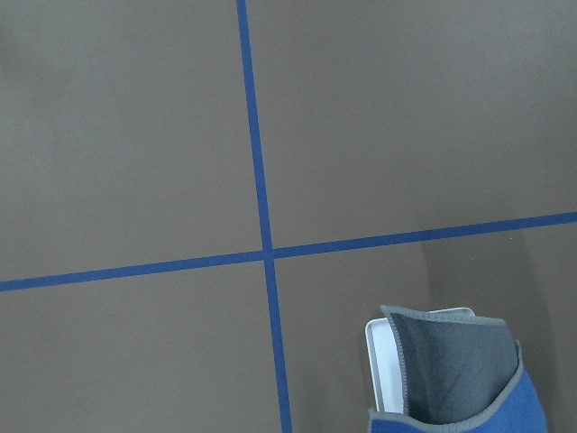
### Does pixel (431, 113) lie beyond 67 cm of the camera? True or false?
False.

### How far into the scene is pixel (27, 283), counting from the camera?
42.6 cm.

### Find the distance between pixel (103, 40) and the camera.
45.9 cm.

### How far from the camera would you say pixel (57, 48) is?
45.9 cm.

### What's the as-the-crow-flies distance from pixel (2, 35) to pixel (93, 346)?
35.7 cm.

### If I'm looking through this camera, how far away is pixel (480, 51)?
44.3 cm.

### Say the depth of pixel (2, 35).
46.3 cm.

